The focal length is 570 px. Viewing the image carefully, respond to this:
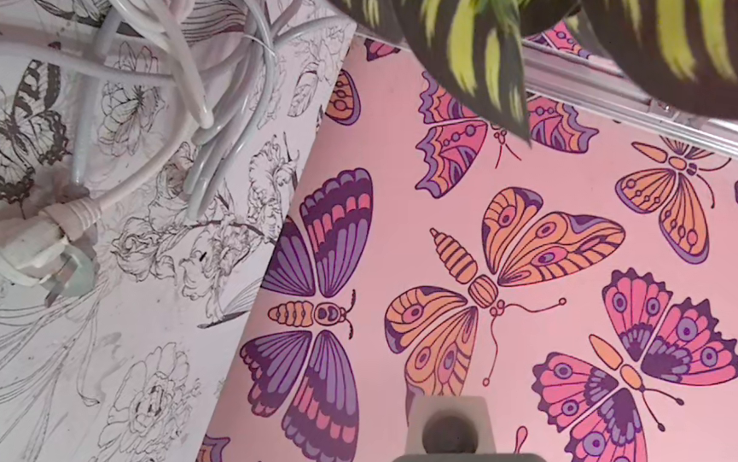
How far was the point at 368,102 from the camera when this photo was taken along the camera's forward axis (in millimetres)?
726

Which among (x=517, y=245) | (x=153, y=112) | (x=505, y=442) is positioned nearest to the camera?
(x=153, y=112)

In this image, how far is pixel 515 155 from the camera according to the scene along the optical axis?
67.7 cm

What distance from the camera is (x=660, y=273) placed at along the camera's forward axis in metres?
0.614

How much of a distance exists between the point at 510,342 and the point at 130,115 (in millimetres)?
429

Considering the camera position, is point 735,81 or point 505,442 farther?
point 505,442

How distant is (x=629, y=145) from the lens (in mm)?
655

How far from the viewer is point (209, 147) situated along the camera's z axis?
42.5 centimetres

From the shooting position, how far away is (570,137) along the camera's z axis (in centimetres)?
67.0

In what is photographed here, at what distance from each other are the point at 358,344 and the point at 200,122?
0.353m

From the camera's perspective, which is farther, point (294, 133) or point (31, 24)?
point (294, 133)

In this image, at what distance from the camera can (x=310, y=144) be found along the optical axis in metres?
0.671

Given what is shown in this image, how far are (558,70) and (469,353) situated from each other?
32.5 centimetres

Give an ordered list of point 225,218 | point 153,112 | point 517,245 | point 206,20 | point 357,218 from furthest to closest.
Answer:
point 357,218 → point 517,245 → point 225,218 → point 206,20 → point 153,112

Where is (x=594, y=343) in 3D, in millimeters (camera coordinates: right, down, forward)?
(254, 118, 611)

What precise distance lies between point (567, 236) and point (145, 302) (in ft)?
1.444

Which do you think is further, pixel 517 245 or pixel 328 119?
pixel 328 119

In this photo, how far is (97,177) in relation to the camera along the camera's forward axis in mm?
377

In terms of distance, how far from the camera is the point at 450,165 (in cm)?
68.9

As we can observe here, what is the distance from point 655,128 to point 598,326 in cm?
22.9

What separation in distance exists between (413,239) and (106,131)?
37.3 centimetres

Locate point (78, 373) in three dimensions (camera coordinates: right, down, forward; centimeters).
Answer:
(-19.2, 9.2, 41.0)

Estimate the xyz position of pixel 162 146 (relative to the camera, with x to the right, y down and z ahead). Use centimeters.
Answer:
(-12.7, -4.8, 39.0)
